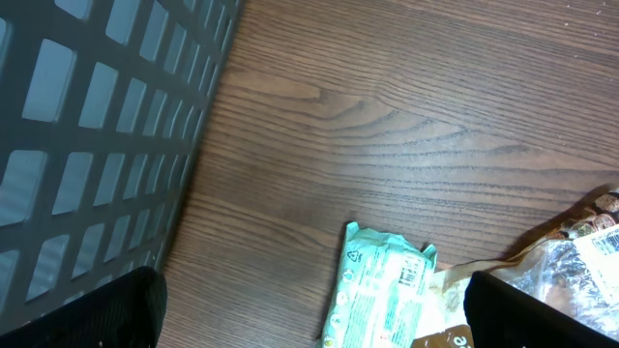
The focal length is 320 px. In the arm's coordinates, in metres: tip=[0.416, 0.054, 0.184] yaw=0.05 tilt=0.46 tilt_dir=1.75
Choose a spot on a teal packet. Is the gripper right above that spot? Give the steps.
Teal packet: pixel (385, 271)
Where the gripper would land: (322, 212)
Error right in the picture ≈ 0.052 m
Error up in the picture ≈ -0.045 m
Picture right, in the arm's axes = (cos(yaw), sin(yaw)) = (cos(0.05), sin(0.05)) = (0.999, 0.050)
Picture up, in the arm's axes = (-sin(yaw), cos(yaw)) = (-0.050, 0.999)
Move = error right × picture right + error up × picture up = 0.052 × (0.999, 0.050) + (-0.045) × (-0.050, 0.999) = (0.054, -0.042) m
New position = tip + move = (0.416, 0.054) + (0.054, -0.042) = (0.470, 0.012) m
Distance to move = √(0.054² + (-0.042)²) = 0.068 m
Lined up (within 0.02 m)? 0.068 ≥ 0.02, so no
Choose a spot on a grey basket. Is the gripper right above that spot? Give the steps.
Grey basket: pixel (112, 63)
Where the gripper would land: (322, 212)
Error right in the picture ≈ -0.085 m
Error up in the picture ≈ 0.079 m
Picture right, in the arm's axes = (cos(yaw), sin(yaw)) = (cos(0.05), sin(0.05)) = (0.999, 0.050)
Picture up, in the arm's axes = (-sin(yaw), cos(yaw)) = (-0.050, 0.999)
Move = error right × picture right + error up × picture up = -0.085 × (0.999, 0.050) + 0.079 × (-0.050, 0.999) = (-0.089, 0.075) m
New position = tip + move = (0.416, 0.054) + (-0.089, 0.075) = (0.327, 0.129) m
Distance to move = √((-0.089)² + 0.075²) = 0.116 m
Lined up (within 0.02 m)? 0.116 ≥ 0.02, so no
